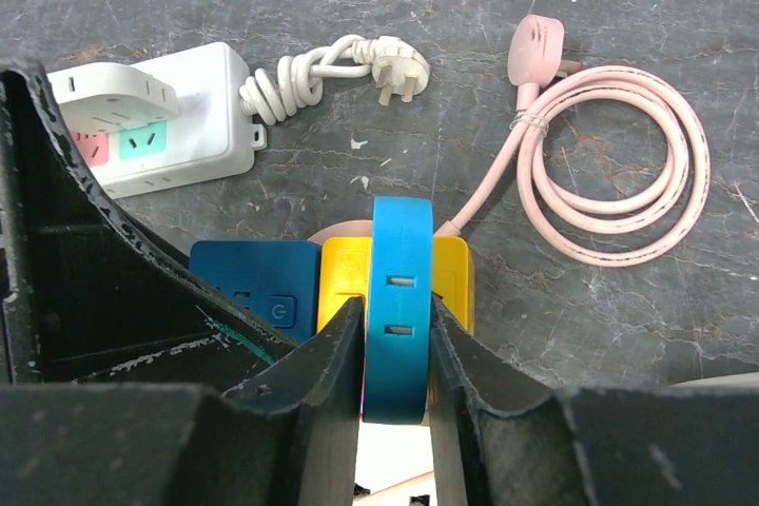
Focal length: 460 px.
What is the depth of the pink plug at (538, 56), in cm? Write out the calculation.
Real size ≈ 3.3 cm
Endpoints: (507, 70), (562, 47)
Apparent size = √((562 - 507)² + (70 - 47)²) = 60 px
Depth = focal length · real size / apparent size = 460 · 3.3 / 60 = 25.3 cm
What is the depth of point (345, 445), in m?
0.10
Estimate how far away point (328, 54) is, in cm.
27.4
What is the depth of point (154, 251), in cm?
12.4
